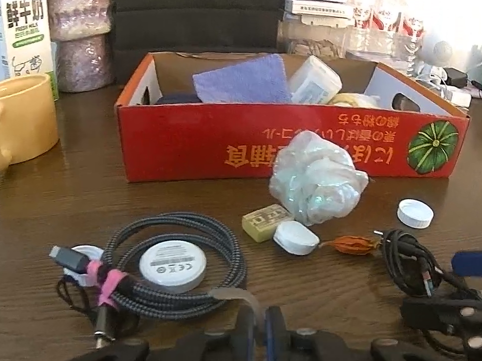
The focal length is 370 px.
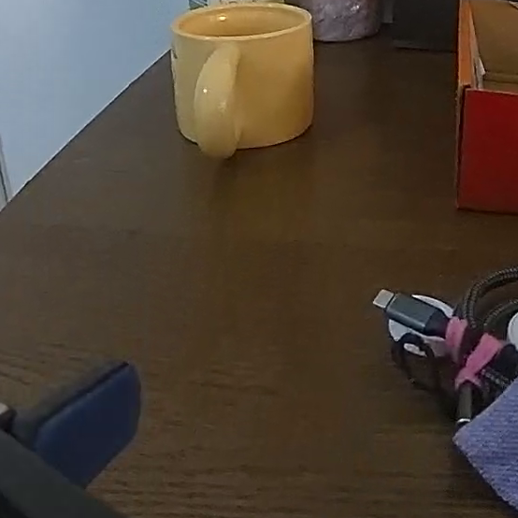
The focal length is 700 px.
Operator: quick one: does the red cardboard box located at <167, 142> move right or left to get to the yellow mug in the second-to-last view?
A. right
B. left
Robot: B
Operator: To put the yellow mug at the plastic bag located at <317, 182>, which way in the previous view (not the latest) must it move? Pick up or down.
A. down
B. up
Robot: A
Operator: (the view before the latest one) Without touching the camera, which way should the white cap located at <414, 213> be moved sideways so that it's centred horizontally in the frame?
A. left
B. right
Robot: A
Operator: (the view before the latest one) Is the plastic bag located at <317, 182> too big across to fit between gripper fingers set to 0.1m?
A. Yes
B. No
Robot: B
